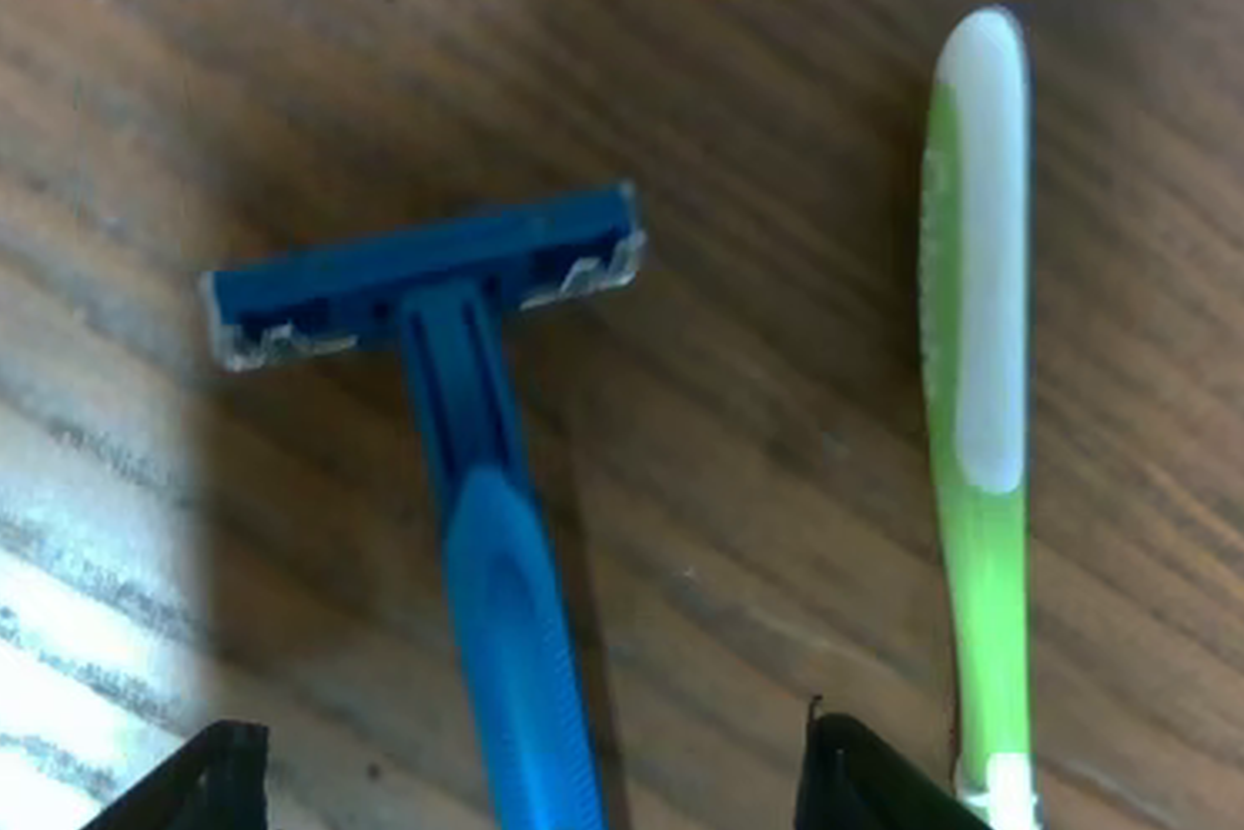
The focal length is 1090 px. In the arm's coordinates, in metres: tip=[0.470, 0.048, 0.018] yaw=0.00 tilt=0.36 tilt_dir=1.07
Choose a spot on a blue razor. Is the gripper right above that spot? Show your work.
Blue razor: at (509, 543)
Where the gripper would land: (481, 723)
Gap right in the image ~ 0.002 m
Gap up in the image ~ 0.019 m
Image right, in the arm's axes = (cos(yaw), sin(yaw)) = (cos(0.00), sin(0.00)) = (1.000, 0.000)
Image up, in the arm's axes = (-sin(yaw), cos(yaw)) = (0.000, 1.000)
Move = gap right * image right + gap up * image up = 0.002 * (1.000, 0.000) + 0.019 * (0.000, 1.000) = (0.002, 0.019) m
Target = tip + move = (0.470, 0.048) + (0.002, 0.019) = (0.472, 0.067) m
Distance to move = sqrt(0.002**2 + 0.019**2) = 0.019 m
Lined up (within 0.02 m)? 0.019 < 0.02, so yes
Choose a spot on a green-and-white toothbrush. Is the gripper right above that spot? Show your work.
Green-and-white toothbrush: at (978, 363)
Where the gripper would land: (481, 723)
Gap right in the image ~ 0.053 m
Gap up in the image ~ 0.035 m
Image right, in the arm's axes = (cos(yaw), sin(yaw)) = (cos(0.00), sin(0.00)) = (1.000, 0.000)
Image up, in the arm's axes = (-sin(yaw), cos(yaw)) = (0.000, 1.000)
Move = gap right * image right + gap up * image up = 0.053 * (1.000, 0.000) + 0.035 * (0.000, 1.000) = (0.053, 0.035) m
Target = tip + move = (0.470, 0.048) + (0.053, 0.035) = (0.523, 0.083) m
Distance to move = sqrt(0.053**2 + 0.035**2) = 0.064 m
Lined up (within 0.02 m)? 0.064 >= 0.02, so no
